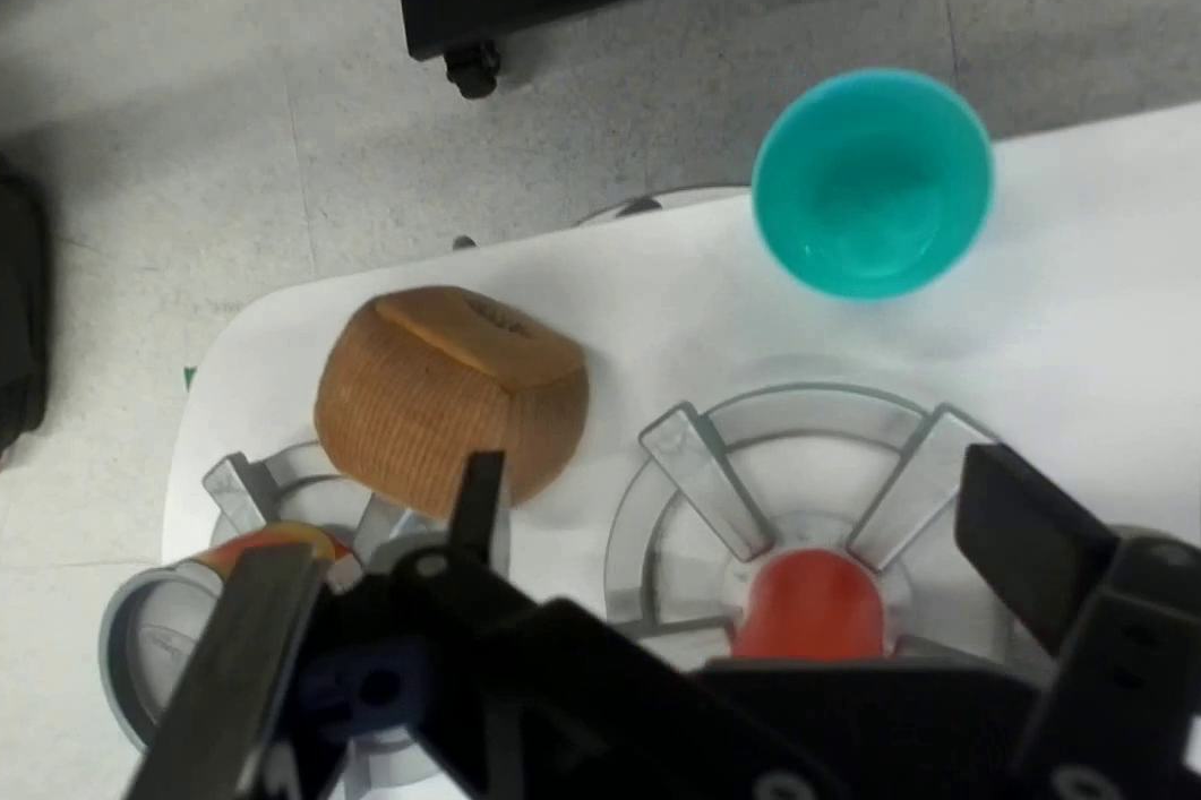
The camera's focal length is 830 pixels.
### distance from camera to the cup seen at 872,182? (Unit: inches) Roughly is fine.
Roughly 8 inches from the viewpoint.

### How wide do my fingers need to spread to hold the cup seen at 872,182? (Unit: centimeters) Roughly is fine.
About 5 centimeters.

